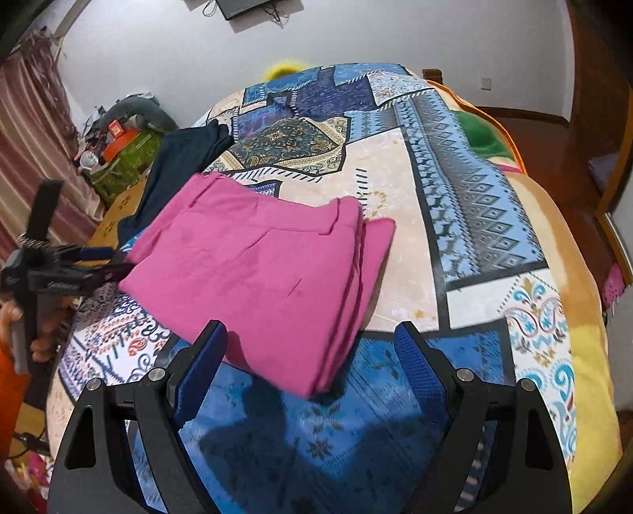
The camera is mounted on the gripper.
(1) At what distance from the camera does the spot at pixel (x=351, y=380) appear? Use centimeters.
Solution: 13.0 centimeters, roughly.
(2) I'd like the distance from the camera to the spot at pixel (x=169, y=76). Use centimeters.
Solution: The spot at pixel (x=169, y=76) sits about 105.6 centimeters away.
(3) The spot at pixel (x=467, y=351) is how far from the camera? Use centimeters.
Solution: That's 11.2 centimeters.
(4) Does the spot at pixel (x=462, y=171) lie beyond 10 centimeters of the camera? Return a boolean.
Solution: true
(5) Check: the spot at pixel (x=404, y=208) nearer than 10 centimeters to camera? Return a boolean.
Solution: false
